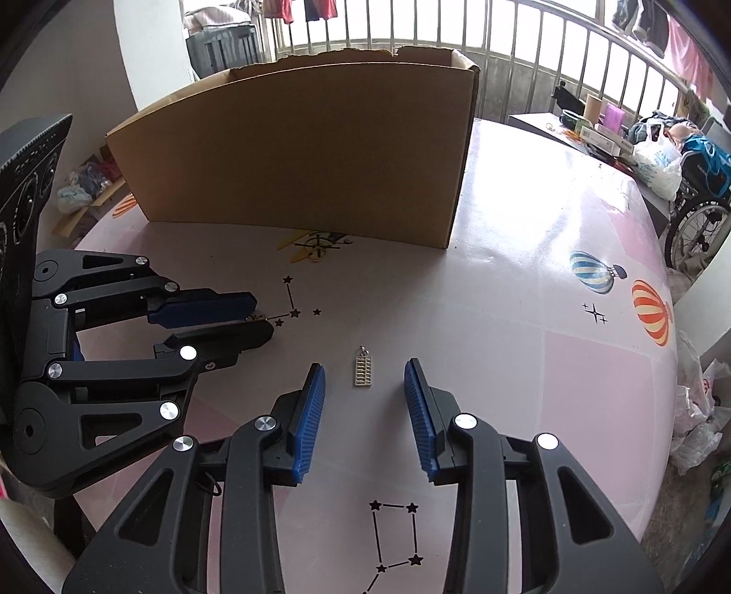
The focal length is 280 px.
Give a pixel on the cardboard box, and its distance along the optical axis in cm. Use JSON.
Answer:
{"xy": [297, 160], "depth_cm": 14.4}

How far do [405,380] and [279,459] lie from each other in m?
0.07

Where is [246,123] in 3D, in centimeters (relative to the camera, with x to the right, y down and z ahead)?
(-6.6, -9.8, 12.5)

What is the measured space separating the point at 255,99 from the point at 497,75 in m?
1.93

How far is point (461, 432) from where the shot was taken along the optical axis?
0.07 metres

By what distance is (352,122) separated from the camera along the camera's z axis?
0.12 meters

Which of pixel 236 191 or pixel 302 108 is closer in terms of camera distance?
pixel 302 108

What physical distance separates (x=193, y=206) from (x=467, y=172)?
25.1 cm

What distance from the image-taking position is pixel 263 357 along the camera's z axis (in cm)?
13.8

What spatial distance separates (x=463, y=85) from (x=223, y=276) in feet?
0.59

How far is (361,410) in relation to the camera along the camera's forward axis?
0.12 m

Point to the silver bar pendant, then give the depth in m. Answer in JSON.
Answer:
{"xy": [364, 370], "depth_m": 0.130}

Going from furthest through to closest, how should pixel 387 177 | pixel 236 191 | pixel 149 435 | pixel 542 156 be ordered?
pixel 542 156, pixel 236 191, pixel 387 177, pixel 149 435

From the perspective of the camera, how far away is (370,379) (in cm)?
12.8

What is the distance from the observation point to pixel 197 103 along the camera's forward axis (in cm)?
11.3

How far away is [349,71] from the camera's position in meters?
0.09

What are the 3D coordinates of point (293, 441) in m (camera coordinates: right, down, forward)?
(-0.021, 0.043, 0.074)

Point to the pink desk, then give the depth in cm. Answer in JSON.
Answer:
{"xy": [526, 320], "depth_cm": 14.1}

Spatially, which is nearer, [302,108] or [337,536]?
[337,536]

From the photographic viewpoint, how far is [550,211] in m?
0.20
